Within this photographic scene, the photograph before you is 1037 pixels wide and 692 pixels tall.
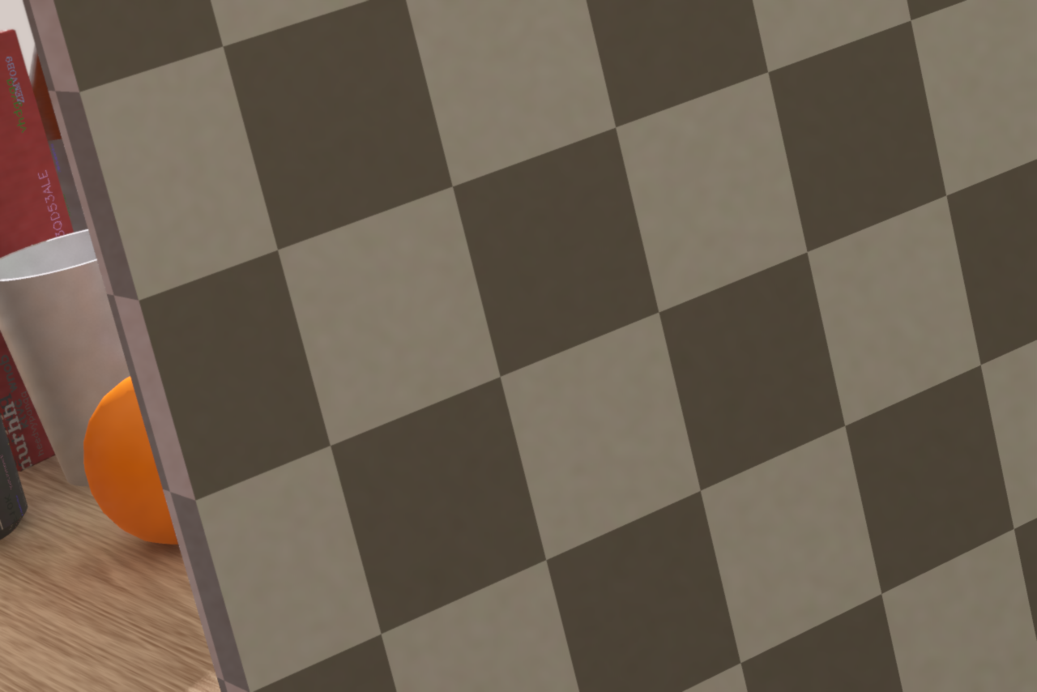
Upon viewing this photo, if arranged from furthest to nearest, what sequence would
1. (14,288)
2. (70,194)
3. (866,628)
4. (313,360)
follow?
(70,194) > (14,288) > (866,628) > (313,360)

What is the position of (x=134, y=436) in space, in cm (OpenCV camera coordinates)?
(-15.6, 3.7, 110.0)

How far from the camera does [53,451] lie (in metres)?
1.327

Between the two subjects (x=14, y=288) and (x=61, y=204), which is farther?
(x=61, y=204)

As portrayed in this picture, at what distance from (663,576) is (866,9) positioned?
17.2 centimetres

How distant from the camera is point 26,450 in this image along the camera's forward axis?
131.5 cm

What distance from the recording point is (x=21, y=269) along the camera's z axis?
128.6 cm

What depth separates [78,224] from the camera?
5.002 feet

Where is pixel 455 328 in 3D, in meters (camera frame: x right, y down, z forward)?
(-0.017, -0.005, 0.715)

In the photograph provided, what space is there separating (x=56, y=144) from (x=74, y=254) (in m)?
0.230

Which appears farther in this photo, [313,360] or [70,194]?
[70,194]

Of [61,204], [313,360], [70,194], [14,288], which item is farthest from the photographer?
[70,194]

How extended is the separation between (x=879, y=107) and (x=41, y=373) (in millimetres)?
566

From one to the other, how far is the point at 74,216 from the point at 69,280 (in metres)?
0.313

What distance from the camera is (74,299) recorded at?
1.221m

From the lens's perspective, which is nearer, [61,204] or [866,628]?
[866,628]

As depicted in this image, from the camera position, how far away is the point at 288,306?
689 mm

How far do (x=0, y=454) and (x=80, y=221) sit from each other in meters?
0.339

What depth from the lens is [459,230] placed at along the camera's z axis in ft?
2.339

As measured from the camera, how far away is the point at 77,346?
4.033 ft

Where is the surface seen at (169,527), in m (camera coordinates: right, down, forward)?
(-0.143, 0.074, 1.110)

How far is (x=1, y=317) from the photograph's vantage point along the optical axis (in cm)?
124.1

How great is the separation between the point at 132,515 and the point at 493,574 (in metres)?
0.410
